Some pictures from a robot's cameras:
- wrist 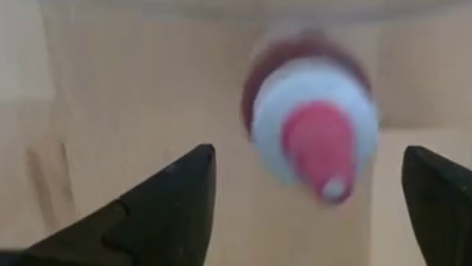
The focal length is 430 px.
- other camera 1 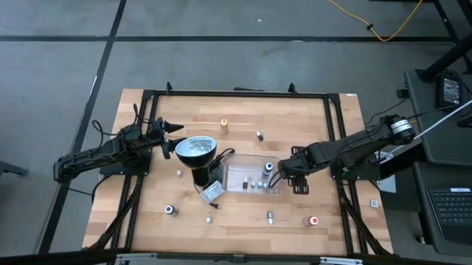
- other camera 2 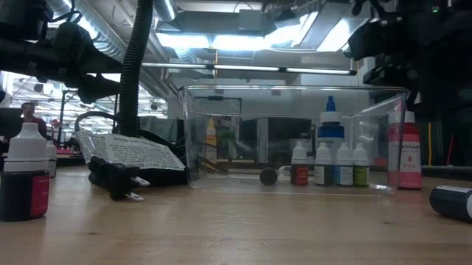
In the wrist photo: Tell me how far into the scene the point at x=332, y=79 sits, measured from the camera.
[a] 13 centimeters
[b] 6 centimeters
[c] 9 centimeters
[c] 9 centimeters
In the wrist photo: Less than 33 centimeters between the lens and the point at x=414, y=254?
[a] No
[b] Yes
[b] Yes
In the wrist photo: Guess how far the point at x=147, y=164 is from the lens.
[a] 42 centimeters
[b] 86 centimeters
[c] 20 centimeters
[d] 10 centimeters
[c] 20 centimeters
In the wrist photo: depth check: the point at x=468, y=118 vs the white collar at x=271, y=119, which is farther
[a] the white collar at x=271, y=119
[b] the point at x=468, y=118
[b] the point at x=468, y=118
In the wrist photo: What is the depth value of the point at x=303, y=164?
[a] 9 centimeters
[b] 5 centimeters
[a] 9 centimeters
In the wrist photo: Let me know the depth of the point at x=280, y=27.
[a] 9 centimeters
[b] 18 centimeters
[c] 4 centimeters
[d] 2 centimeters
[b] 18 centimeters
